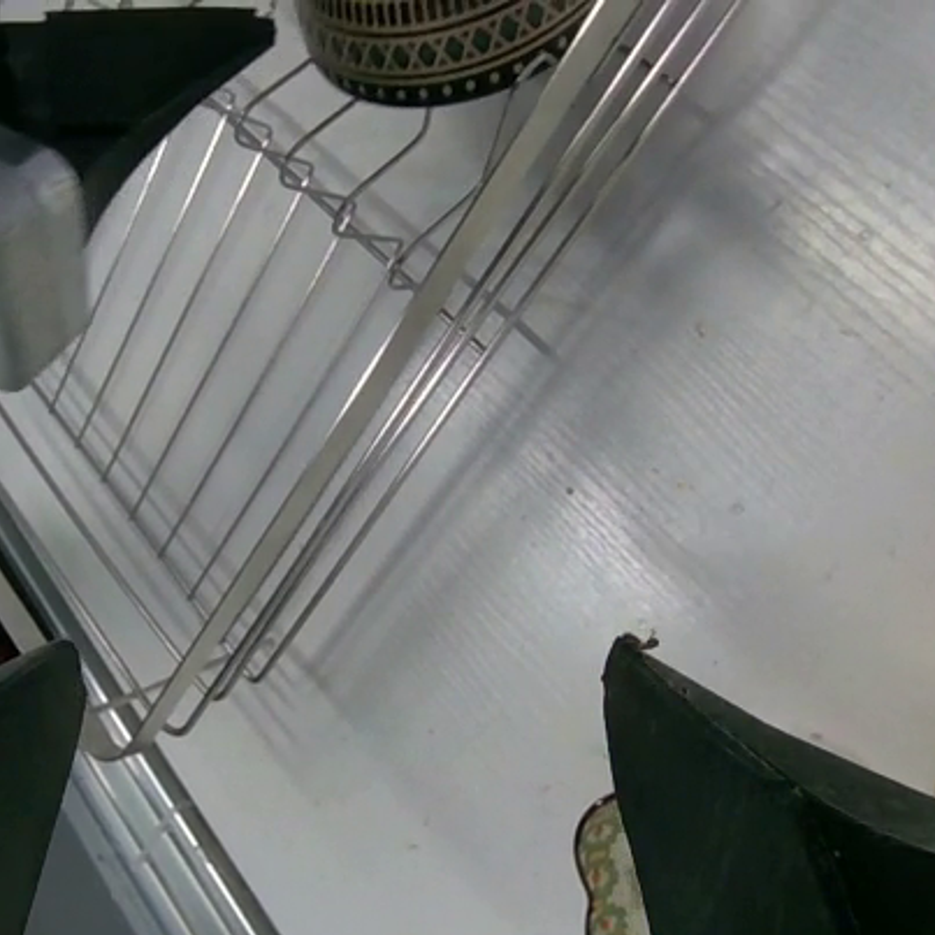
The side of the gripper that the dish rack at (319, 265) is on is the left.
The dish rack at (319, 265) has a depth from the camera of 41.9 cm.
The gap from the gripper tips to the brown bowl at (390, 52) is around 20.5 cm.
